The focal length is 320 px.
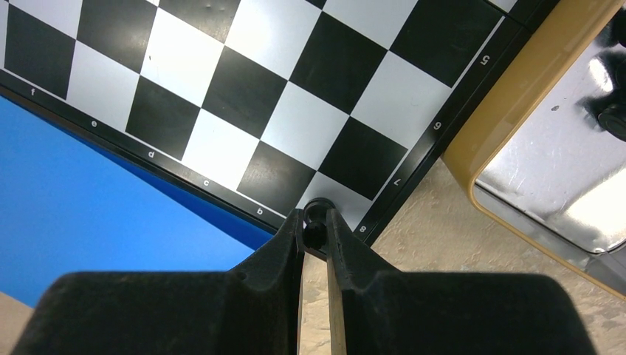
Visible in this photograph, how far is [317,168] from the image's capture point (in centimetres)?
15.7

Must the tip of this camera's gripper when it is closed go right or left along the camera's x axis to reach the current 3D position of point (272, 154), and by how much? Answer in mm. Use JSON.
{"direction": "left", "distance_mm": 21}

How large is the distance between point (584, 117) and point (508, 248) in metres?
0.077

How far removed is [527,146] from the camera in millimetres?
154

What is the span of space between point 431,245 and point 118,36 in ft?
0.626

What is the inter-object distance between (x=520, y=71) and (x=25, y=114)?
0.246 m

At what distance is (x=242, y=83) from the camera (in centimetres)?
14.4

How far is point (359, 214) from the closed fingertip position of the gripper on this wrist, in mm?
27

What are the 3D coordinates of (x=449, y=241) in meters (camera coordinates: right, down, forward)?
(0.075, 0.034, 0.183)

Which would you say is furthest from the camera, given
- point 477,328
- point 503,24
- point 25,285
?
point 25,285

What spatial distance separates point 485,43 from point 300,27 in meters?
0.075

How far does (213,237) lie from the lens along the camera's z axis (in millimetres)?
180

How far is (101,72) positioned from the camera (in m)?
0.150

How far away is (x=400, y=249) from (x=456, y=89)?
0.315 feet

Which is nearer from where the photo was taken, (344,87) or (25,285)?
(344,87)

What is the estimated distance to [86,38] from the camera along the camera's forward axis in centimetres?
14.4

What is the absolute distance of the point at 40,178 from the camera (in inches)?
7.56

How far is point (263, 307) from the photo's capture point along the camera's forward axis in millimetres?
46

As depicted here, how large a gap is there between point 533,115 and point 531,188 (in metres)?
0.038

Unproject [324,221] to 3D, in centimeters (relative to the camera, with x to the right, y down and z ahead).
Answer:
(0.3, 1.9, 15.8)

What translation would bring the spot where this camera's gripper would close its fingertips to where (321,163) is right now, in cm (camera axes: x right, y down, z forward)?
(0.3, -2.4, 0.6)

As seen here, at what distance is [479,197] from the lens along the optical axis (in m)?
0.153

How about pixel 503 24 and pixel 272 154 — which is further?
pixel 272 154

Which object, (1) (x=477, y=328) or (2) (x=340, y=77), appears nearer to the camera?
(1) (x=477, y=328)

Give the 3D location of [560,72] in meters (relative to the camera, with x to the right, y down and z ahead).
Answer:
(0.075, -0.034, 0.098)

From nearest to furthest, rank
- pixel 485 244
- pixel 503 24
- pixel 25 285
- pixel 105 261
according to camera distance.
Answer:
pixel 503 24 → pixel 485 244 → pixel 105 261 → pixel 25 285

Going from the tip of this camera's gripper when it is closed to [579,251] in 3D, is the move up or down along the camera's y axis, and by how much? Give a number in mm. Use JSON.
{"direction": "down", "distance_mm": 22}
